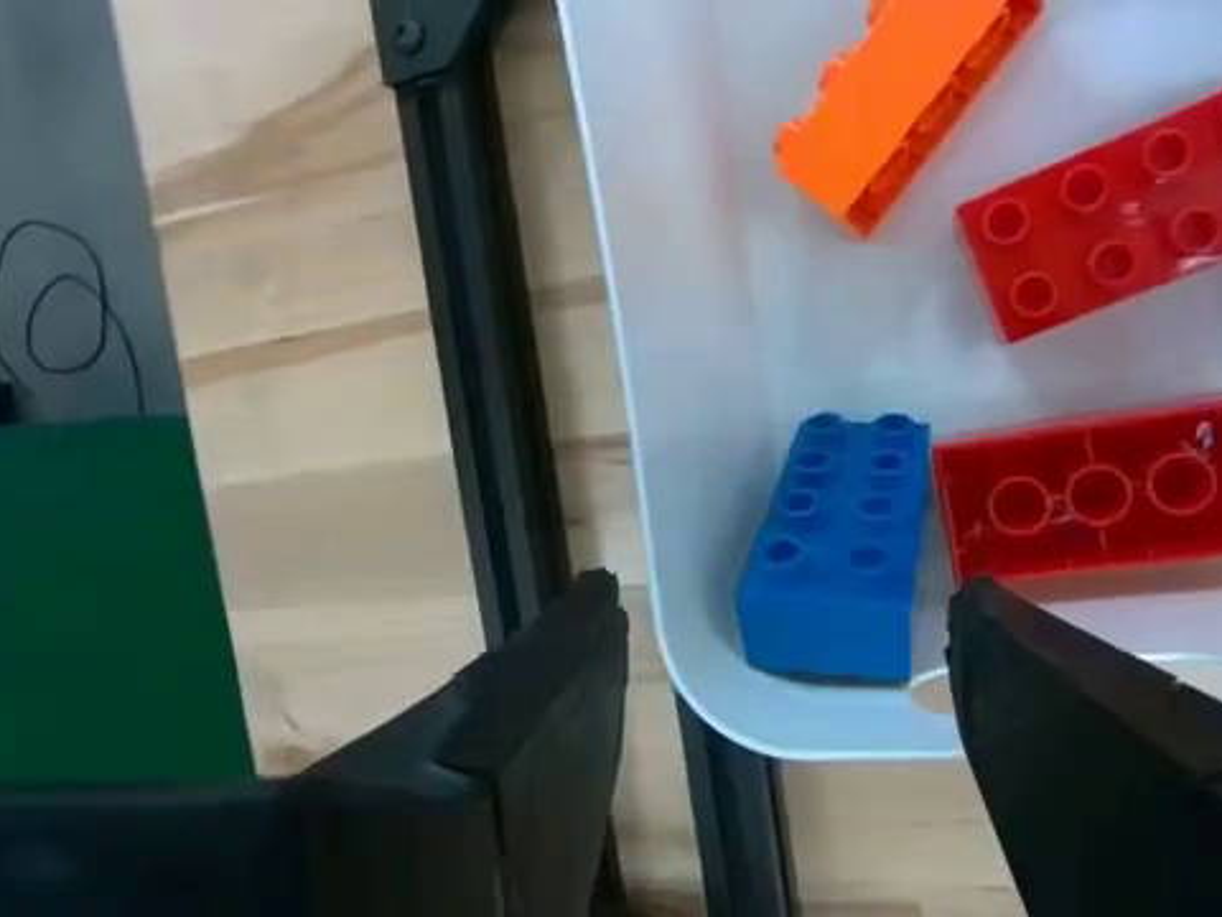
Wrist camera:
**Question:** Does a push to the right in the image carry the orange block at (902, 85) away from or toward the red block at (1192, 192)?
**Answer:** toward

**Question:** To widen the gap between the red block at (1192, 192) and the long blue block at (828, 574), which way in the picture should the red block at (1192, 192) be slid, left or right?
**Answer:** right

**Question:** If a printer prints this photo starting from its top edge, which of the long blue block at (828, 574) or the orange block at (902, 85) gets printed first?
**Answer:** the orange block

